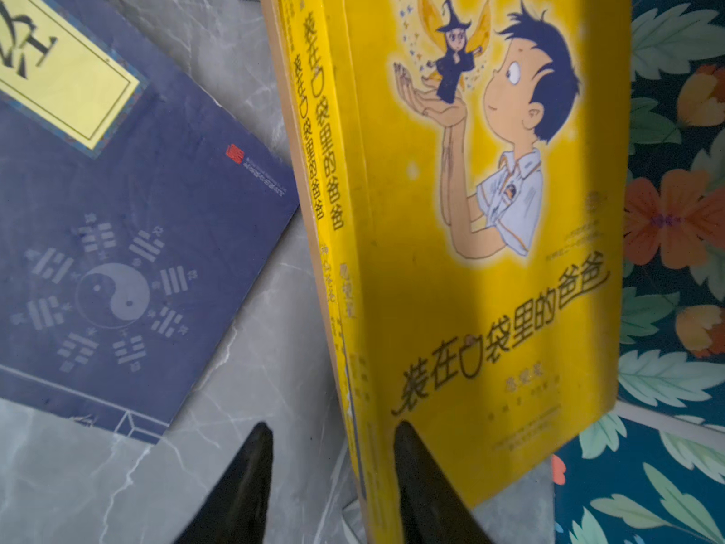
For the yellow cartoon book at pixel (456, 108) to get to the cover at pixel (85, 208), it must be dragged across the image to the left.
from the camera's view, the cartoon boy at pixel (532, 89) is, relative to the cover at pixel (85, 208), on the right.
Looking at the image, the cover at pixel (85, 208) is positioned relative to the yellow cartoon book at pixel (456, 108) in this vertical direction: down.
